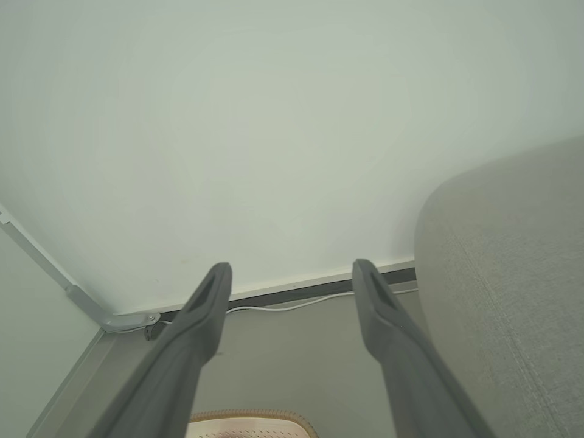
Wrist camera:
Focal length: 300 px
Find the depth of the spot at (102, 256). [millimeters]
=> About 841 mm.
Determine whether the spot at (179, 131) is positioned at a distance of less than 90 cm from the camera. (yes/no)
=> Yes.
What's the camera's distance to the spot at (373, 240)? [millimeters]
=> 731 mm or so.
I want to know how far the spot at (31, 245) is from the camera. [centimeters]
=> About 80.4 cm from the camera.
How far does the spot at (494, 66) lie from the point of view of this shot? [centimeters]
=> 50.7 cm, roughly.
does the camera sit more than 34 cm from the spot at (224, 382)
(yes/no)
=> Yes.
